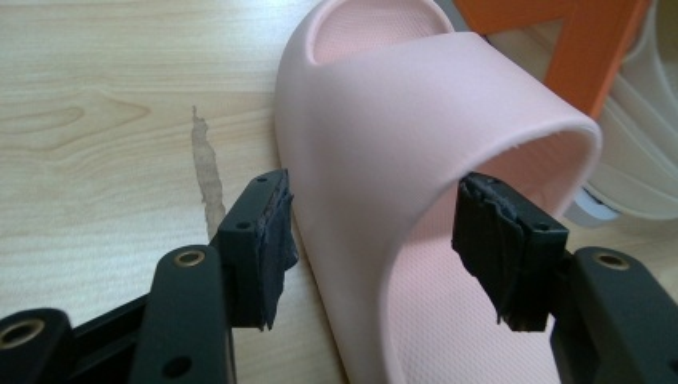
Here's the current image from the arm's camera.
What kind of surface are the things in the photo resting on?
They are on a light surface with a wood-grain look.
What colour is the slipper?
Pale pink
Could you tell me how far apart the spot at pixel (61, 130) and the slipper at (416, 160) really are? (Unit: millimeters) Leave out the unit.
145
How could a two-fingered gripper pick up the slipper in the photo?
Close one finger inside the foot opening and the other outside, then gently pinch the strap or side wall.
